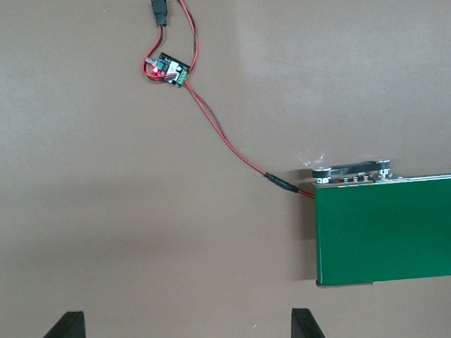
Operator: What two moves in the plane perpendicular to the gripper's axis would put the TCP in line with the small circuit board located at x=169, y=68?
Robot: left 5.5 centimeters, up 20.6 centimeters
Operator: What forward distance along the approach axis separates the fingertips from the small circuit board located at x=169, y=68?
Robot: 37.9 centimeters
